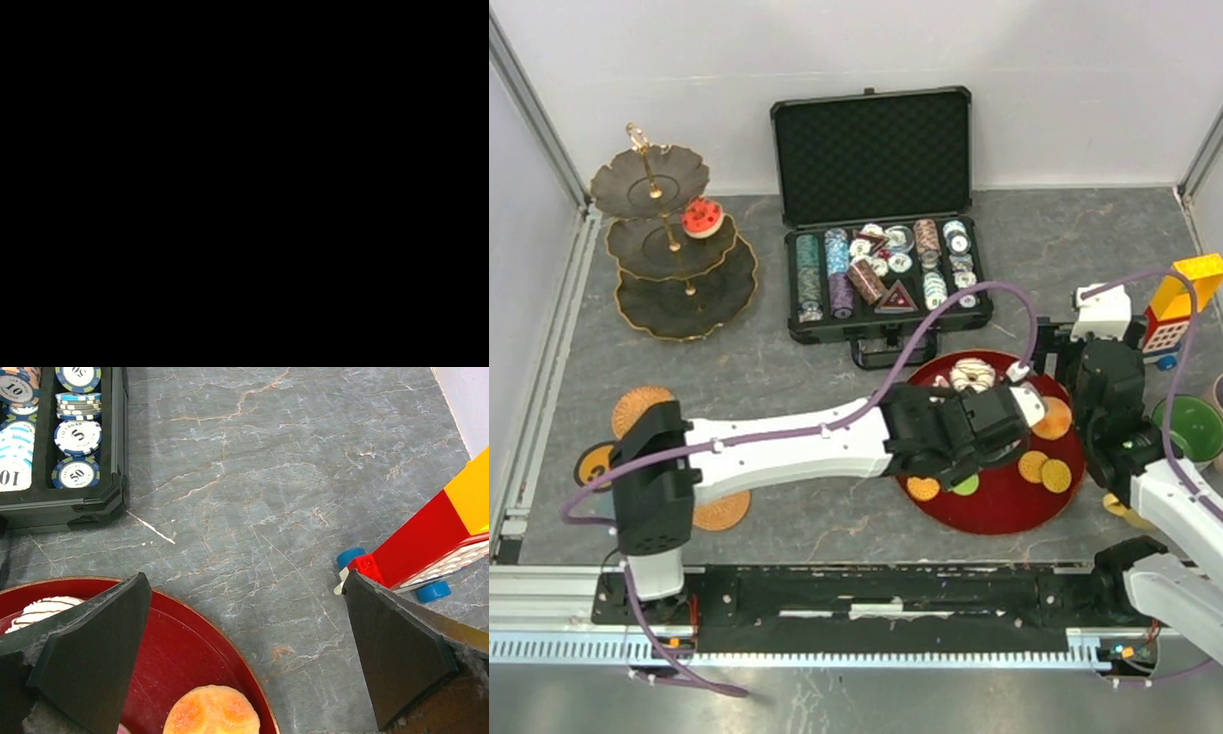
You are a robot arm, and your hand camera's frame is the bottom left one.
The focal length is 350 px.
[request] which way to nudge the arm for the orange donut at (213, 712), left or right
Answer in JSON.
[reply] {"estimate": "left"}
